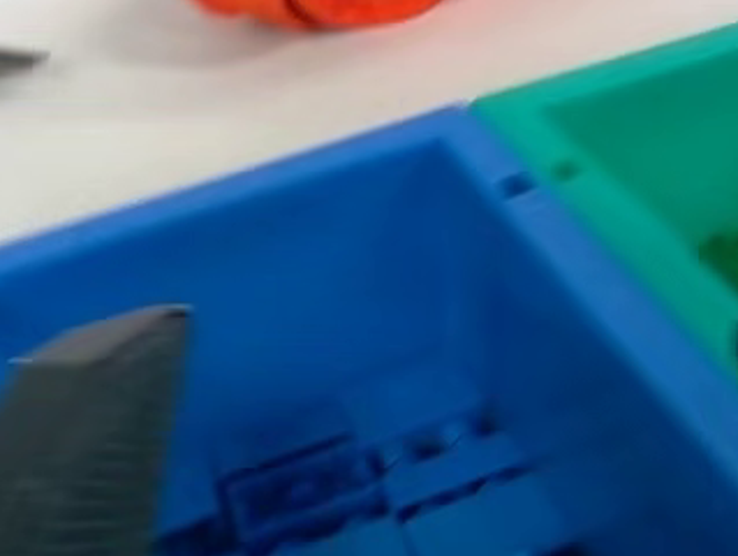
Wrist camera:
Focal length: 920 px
The camera sees the point at (x=681, y=281) at a depth of 15.2 centimeters.
The distance between the lens and the point at (x=306, y=441) is 21.6 centimeters.
Between the point at (x=641, y=246) and the point at (x=540, y=524), the one that lies farther from the camera is the point at (x=540, y=524).
Measured point to point, the point at (x=251, y=49) and the point at (x=341, y=499) are 28.2 centimeters apart.
The z-distance from the camera to the point at (x=341, y=499) is 20.2 centimeters.
Judging by eye, the point at (x=375, y=49) is 41.2 centimeters from the camera.
The estimated depth of the point at (x=251, y=49) from the camera is 43.2 centimeters.
From the point at (x=306, y=441) to the point at (x=540, y=524) it is 5.9 centimeters.
